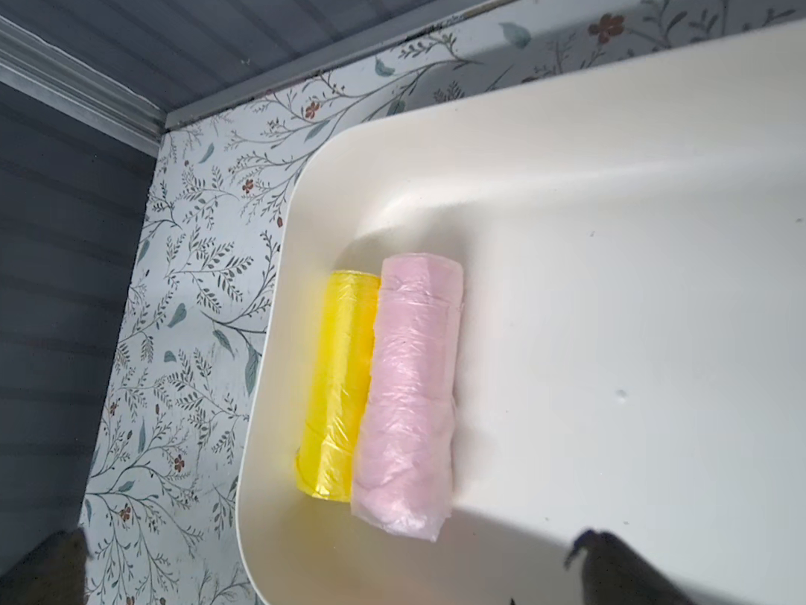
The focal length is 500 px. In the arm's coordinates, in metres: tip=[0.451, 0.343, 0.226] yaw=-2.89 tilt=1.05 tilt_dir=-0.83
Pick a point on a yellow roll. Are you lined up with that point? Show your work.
Yellow roll: pixel (335, 378)
Spot straight below the gripper: (602, 533)
Gap right in the image ≈ -0.123 m
Gap up in the image ≈ 0.076 m
Image right, in the arm's axes = (cos(yaw), sin(yaw)) = (cos(-2.89), sin(-2.89)) = (-0.969, -0.249)
Image up, in the arm's axes = (-sin(yaw), cos(yaw)) = (0.249, -0.969)
Move = gap right · image right + gap up · image up = -0.123 · (-0.969, -0.249) + 0.076 · (0.249, -0.969) = (0.138, -0.043) m
New position = tip + move = (0.451, 0.343) + (0.138, -0.043) = (0.589, 0.300) m
Distance to move = √(0.138² + (-0.043)²) = 0.145 m
Lined up (within 0.02 m)? 0.145 ≥ 0.02, so no
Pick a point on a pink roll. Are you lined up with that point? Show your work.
Pink roll: pixel (413, 396)
Spot straight below the gripper: (602, 533)
Gap right in the image ≈ -0.069 m
Gap up in the image ≈ 0.059 m
Image right, in the arm's axes = (cos(yaw), sin(yaw)) = (cos(-2.89), sin(-2.89)) = (-0.969, -0.249)
Image up, in the arm's axes = (-sin(yaw), cos(yaw)) = (0.249, -0.969)
Move = gap right · image right + gap up · image up = -0.069 · (-0.969, -0.249) + 0.059 · (0.249, -0.969) = (0.082, -0.040) m
New position = tip + move = (0.451, 0.343) + (0.082, -0.040) = (0.533, 0.303) m
Distance to move = √(0.082² + (-0.040)²) = 0.091 m
Lined up (within 0.02 m)? 0.091 ≥ 0.02, so no
